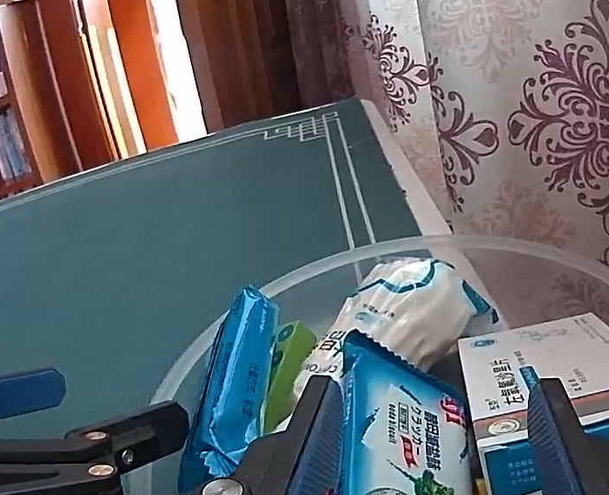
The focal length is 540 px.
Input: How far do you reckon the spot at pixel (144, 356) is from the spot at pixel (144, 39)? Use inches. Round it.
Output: Around 101 inches.
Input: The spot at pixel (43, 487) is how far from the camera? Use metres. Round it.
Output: Looks like 0.12 metres.
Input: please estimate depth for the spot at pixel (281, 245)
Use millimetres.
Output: Close to 380 millimetres.
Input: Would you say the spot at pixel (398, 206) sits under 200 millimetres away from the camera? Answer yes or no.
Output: no
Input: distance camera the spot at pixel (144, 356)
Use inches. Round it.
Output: I'd say 12 inches.
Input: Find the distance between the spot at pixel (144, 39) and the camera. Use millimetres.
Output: It's about 2499 millimetres away.
